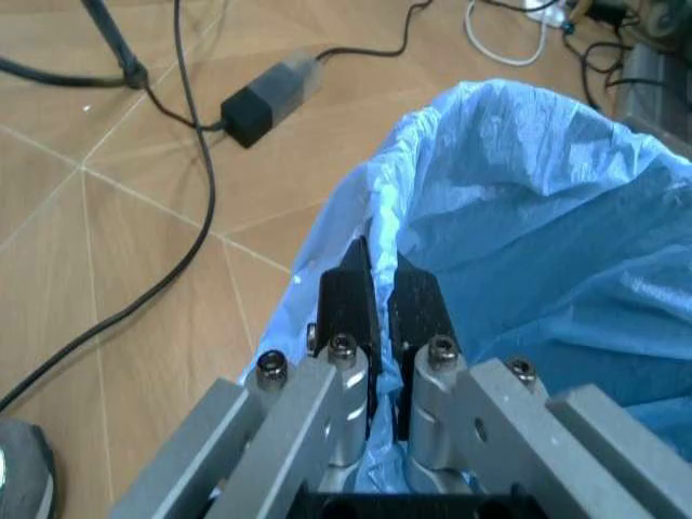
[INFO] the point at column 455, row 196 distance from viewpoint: 20 cm
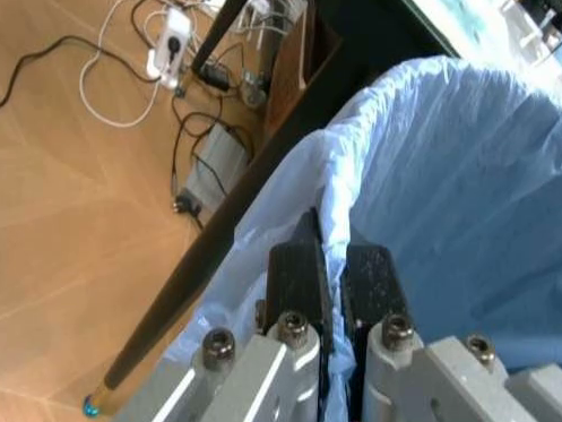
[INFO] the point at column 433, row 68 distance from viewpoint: 17 cm
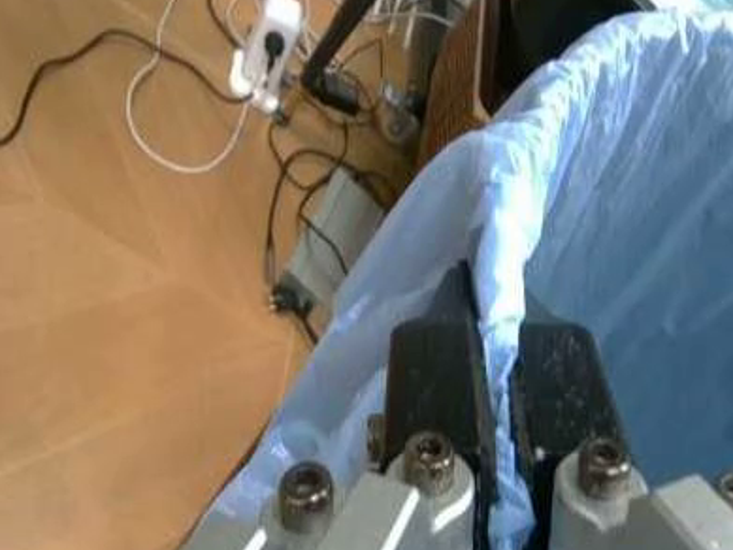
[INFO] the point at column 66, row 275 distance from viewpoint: 90 cm
